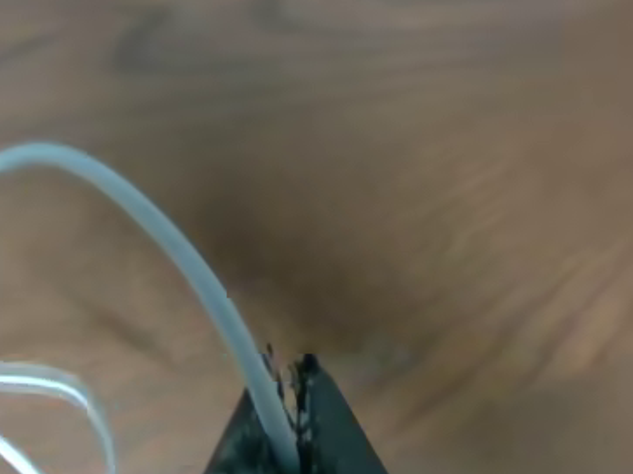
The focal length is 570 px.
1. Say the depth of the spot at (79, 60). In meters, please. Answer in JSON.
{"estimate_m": 0.323}
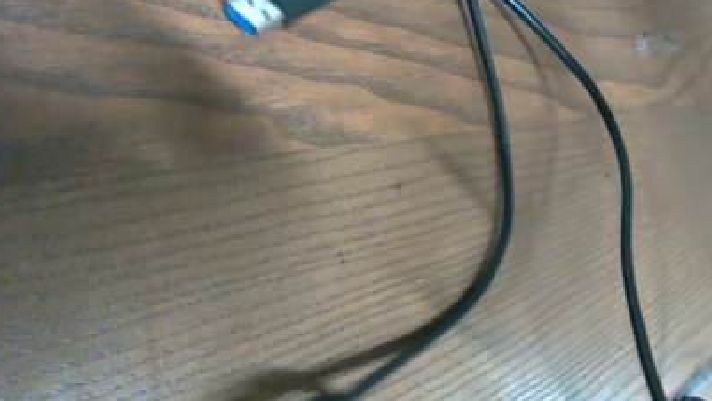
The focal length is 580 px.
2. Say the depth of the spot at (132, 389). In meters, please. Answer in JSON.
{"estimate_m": 0.138}
